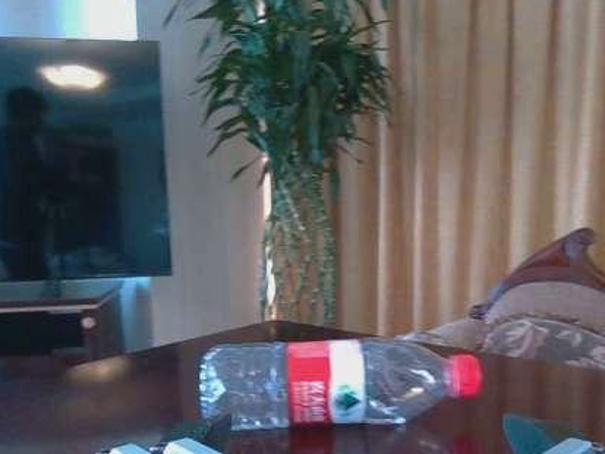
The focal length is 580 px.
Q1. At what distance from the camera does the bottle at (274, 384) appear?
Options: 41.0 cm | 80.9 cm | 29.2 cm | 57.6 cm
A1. 41.0 cm

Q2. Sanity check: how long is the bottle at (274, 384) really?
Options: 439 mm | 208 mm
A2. 208 mm

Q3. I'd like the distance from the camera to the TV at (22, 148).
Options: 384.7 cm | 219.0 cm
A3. 219.0 cm

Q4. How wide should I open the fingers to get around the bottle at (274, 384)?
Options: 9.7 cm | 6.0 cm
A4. 6.0 cm

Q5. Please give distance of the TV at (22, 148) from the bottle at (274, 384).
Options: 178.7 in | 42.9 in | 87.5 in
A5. 87.5 in

